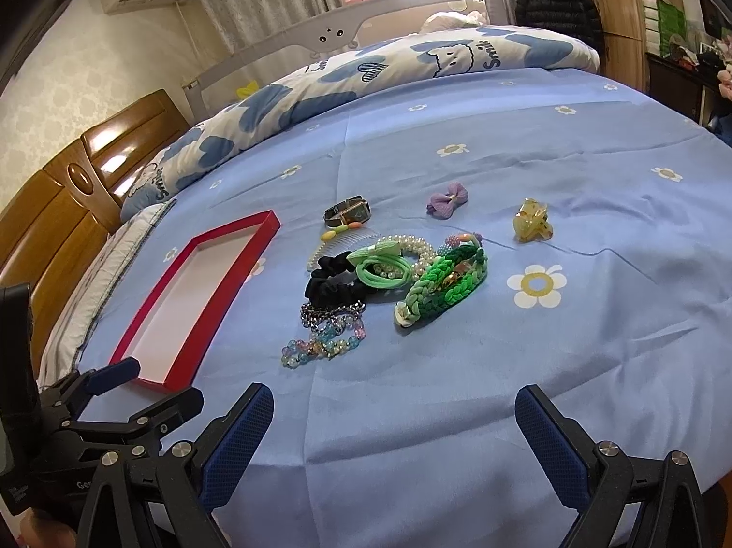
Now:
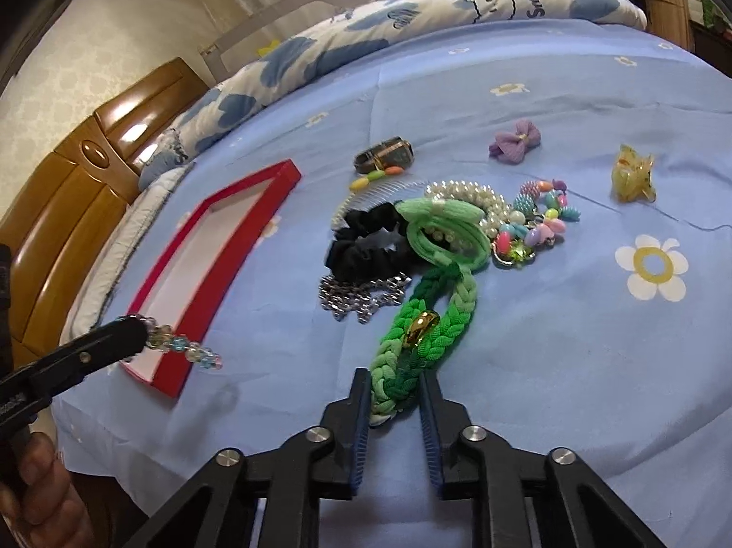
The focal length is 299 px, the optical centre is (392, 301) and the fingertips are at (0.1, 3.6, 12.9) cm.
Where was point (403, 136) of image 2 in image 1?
[363, 195]
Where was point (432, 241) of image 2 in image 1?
[373, 273]
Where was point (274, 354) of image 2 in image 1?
[270, 357]
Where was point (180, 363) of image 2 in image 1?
[187, 369]
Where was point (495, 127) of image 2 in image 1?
[434, 187]
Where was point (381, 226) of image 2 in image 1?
[345, 268]
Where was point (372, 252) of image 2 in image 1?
[338, 286]
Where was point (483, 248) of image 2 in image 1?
[405, 274]
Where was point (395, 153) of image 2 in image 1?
[356, 210]
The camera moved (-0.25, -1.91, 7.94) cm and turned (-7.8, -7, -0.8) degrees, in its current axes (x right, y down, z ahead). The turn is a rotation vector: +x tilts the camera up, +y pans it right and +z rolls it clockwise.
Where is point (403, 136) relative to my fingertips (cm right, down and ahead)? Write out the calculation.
Same point in image 1: (363, 195)
Lens distortion: too large to triangulate
Depth by eye ~ 28.8 cm
Right of the camera ~ 1.3 cm
Down from the camera ~ -17.8 cm
From the fingertips = (right, down, depth) - fingertips = (1.3, -17.8, 28.8) - (0.1, 3.6, 12.9) = (1.2, -21.4, 15.9) cm
Between the fingers? no
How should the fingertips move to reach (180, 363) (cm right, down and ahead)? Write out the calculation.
Same point in image 1: (187, 369)
Lens distortion: large, but it has little effect on this depth
Without the rotation = (187, 369) rotated by (7.8, 7, 0.8) degrees = (240, 322)
Shift in x = 240 - 180 = 60 px
Pixels from centre = 240 - 392 = -152 px
Depth = (focal length * move right - pixels from centre * move ahead) / shift = (299 * (-0.25) - (-152) * 7.94) / 60 = (-74.75 - (-1206.88)) / 60 = 1132.13 / 60 = 18.9 cm
Right of the camera ~ -16.8 cm
Down from the camera ~ 4.9 cm
From the fingertips = (right, down, depth) - fingertips = (-16.8, 4.9, 18.9) - (0.1, 3.6, 12.9) = (-16.9, 1.3, 6.0) cm
Between the fingers? no
